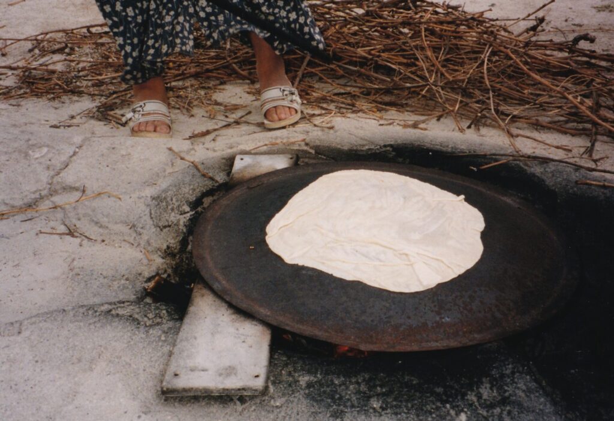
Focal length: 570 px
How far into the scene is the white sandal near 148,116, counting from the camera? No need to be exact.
1391 millimetres or so.
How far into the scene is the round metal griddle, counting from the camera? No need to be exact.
877 millimetres or so.
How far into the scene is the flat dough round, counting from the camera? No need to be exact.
964 millimetres or so.
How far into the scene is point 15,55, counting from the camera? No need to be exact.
1866 millimetres or so.
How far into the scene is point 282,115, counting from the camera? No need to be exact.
1407 millimetres or so.
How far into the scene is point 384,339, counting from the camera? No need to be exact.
851 millimetres or so.
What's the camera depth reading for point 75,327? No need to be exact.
Its depth is about 919 millimetres.
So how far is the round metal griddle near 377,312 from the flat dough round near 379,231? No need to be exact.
The distance is about 150 millimetres.
